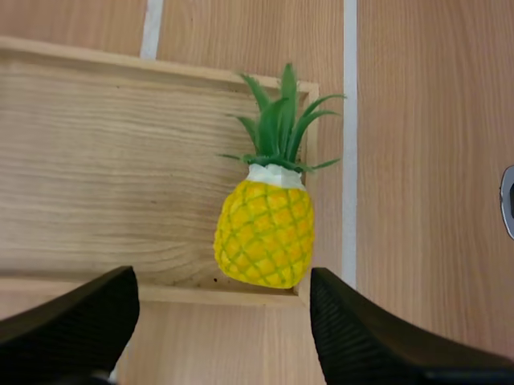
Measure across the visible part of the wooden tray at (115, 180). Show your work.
Actual size ≈ 15.9 cm
Opposite edges: (147, 299), (159, 61)
Size in pixels = √((159 - 147)² + (299 - 61)²) = 238 px
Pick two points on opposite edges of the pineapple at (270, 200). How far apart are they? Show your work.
Actual size ≈ 11.4 cm
Opposite edges: (253, 283), (296, 84)
Size in pixels = √((296 - 253)² + (283 - 84)²) = 204 px
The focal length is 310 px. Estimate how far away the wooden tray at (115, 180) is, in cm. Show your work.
Distance = focal length · actual size / size in pixels = 310 · 15.9 / 238 = 20.7 cm
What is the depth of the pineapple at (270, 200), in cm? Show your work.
Distance = focal length · actual size / size in pixels = 310 · 11.4 / 204 = 17.3 cm
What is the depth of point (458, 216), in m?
0.26
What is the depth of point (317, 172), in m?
0.24
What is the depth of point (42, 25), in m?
0.23
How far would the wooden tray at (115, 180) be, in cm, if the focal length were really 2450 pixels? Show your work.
Distance = focal length · actual size / size in pixels = 2450 · 15.9 / 238 = 163.7 cm
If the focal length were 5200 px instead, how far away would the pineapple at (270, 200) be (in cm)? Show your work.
Distance = focal length · actual size / size in pixels = 5200 · 11.4 / 204 = 290.6 cm
